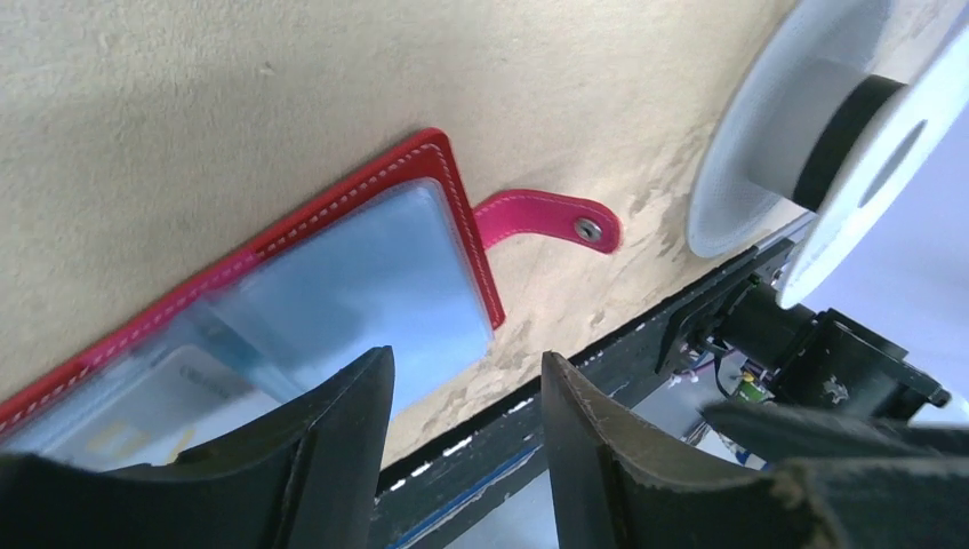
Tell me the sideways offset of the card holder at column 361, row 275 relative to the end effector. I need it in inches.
left by 1.1 in

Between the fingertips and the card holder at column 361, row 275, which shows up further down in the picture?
the fingertips

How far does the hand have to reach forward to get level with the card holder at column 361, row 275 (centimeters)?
1.2 cm

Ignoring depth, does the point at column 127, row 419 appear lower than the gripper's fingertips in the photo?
yes

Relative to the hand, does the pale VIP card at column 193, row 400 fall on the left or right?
left

